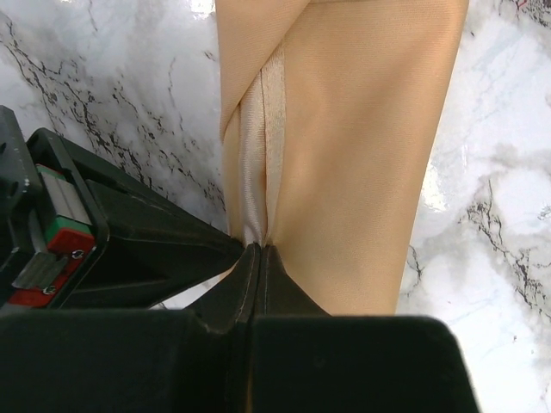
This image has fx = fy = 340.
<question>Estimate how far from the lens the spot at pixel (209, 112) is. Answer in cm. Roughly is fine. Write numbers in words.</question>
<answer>Fifteen centimetres.</answer>
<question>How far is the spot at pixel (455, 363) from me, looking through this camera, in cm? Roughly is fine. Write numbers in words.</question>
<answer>Three centimetres.</answer>
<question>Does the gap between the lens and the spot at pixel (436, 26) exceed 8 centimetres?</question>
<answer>Yep.</answer>
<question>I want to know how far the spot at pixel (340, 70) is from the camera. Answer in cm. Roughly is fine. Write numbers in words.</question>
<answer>Thirteen centimetres.</answer>
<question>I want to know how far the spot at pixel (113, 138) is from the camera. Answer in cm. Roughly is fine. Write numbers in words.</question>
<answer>Fifteen centimetres.</answer>
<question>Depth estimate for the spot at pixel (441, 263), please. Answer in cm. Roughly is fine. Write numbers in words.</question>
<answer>Sixteen centimetres.</answer>
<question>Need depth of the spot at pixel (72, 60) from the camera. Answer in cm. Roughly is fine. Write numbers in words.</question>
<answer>Fourteen centimetres.</answer>
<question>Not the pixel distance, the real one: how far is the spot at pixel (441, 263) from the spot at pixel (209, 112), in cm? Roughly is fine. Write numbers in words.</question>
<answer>Thirteen centimetres.</answer>
